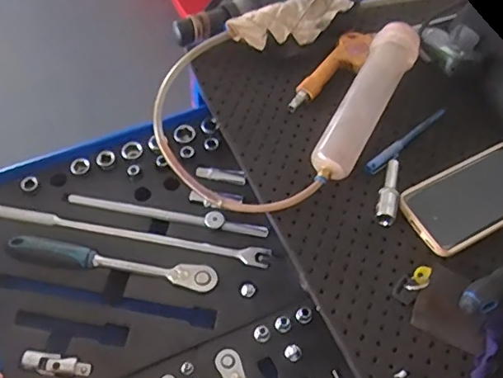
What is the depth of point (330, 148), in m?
0.603
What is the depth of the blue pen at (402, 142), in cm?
63.0
